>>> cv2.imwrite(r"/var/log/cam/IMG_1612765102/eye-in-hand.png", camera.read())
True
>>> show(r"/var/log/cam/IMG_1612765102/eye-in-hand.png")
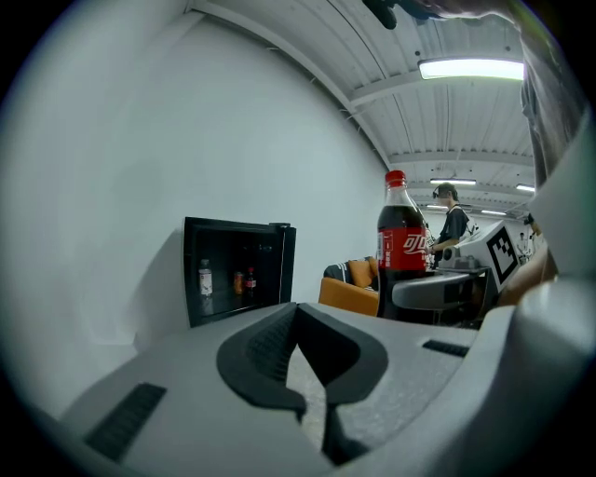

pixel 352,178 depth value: 183 cm.
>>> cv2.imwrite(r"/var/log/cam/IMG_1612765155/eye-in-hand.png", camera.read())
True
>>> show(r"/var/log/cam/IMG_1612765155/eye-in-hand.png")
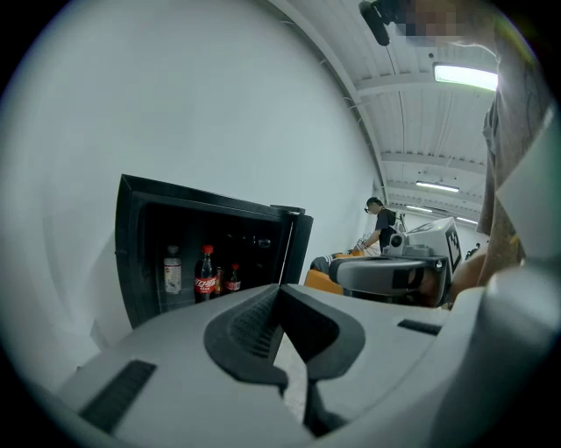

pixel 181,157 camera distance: 44 cm.
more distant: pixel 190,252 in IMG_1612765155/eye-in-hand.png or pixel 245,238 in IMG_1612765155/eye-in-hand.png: Pixel 190,252 in IMG_1612765155/eye-in-hand.png.
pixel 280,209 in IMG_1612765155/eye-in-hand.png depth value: 35 cm.
